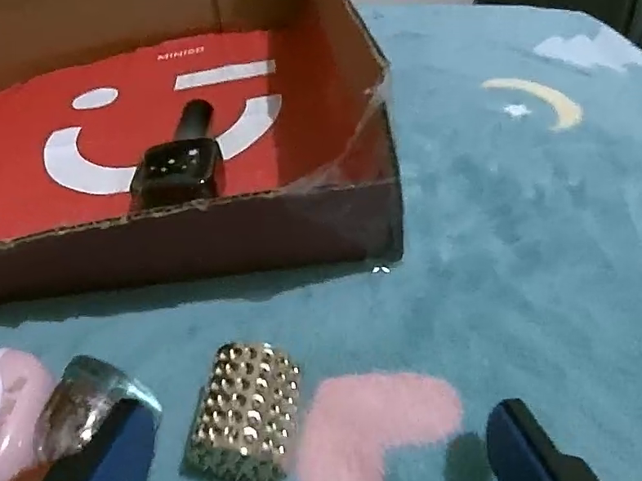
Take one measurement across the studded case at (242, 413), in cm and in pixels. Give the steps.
Real span ≈ 2.5 cm
Endpoints: (198, 403), (296, 426)
Span in the image = √((296 - 198)² + (426 - 403)²) = 101 px
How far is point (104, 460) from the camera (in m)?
0.084
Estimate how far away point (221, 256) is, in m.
0.158
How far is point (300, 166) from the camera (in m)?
0.211
